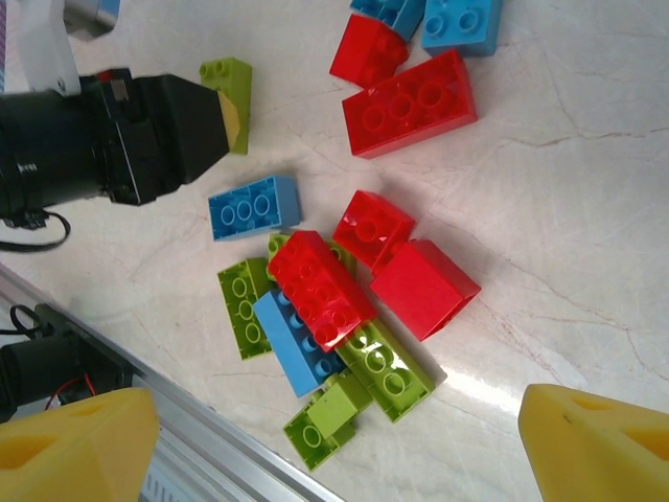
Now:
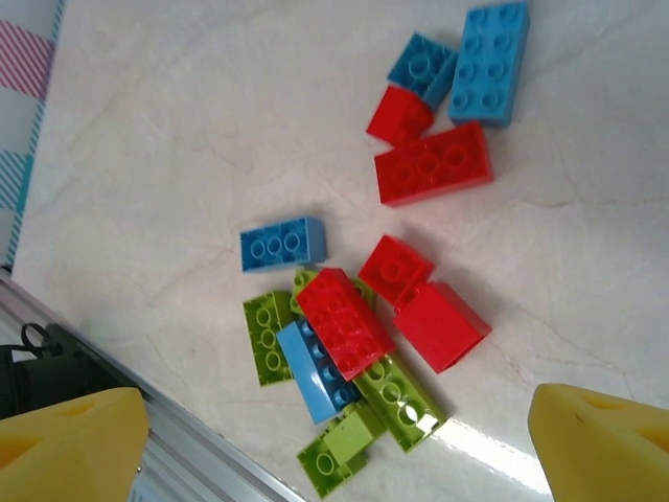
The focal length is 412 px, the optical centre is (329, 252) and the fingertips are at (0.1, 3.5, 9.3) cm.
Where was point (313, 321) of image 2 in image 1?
[286, 291]
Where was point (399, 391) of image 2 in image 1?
[384, 359]
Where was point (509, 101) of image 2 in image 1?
[493, 21]
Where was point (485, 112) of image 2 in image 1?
[464, 36]
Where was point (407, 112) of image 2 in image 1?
[374, 45]
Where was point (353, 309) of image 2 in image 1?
[328, 275]
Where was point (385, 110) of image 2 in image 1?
[348, 45]
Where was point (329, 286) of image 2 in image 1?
[301, 251]
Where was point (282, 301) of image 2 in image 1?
[258, 269]
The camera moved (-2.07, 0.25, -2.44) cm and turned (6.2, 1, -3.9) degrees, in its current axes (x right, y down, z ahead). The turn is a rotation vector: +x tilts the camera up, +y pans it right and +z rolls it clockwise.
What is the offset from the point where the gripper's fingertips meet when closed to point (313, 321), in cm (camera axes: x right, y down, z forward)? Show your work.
Match in image 1: (286, 291)
Lens distortion: small
Corrected for the turn = (286, 291) rotated by (-6.2, -1, 3.9) degrees = (274, 333)
Disparity in x = 274 - 313 = -39 px
Pixels from centre = 274 - 329 = -55 px
Depth = (focal length × move right - pixels from centre × move ahead) / disparity = (412 × (-2.07) - (-55) × (-2.44)) / (-39) = (-852.84 - 134.2) / (-39) = -987.04 / (-39) = 25.3 cm
Right of the camera = (x - centre x) × depth / focal length = (313 - 329) × 25.3 / 412 = -1.0 cm
Down from the camera = (y - centre y) × depth / focal length = (321 - 252) × 25.3 / 412 = 4.2 cm
From the fingertips = (right, down, depth) - fingertips = (-1.0, 4.2, 25.3) - (0.1, 3.5, 9.3) = (-1.1, 0.7, 16.0) cm
Would closing now pinch that exact spot? no
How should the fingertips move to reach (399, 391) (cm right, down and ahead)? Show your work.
Match in image 1: (384, 359)
Lens distortion: small
Corrected for the turn = (384, 359) rotated by (-6.2, -1, 3.9) degrees = (369, 411)
Disparity in x = 369 - 399 = -30 px
Pixels from centre = 369 - 329 = 40 px
Depth = (focal length × move right - pixels from centre × move ahead) / disparity = (412 × (-2.07) - 40 × (-2.44)) / (-30) = (-852.84 - (-97.6)) / (-30) = -755.24 / (-30) = 25.2 cm
Right of the camera = (x - centre x) × depth / focal length = (399 - 329) × 25.2 / 412 = 4.3 cm
Down from the camera = (y - centre y) × depth / focal length = (391 - 252) × 25.2 / 412 = 8.5 cm
From the fingertips = (right, down, depth) - fingertips = (4.3, 8.5, 25.2) - (0.1, 3.5, 9.3) = (4.2, 5.0, 15.9) cm
Would closing now pinch that exact spot? no
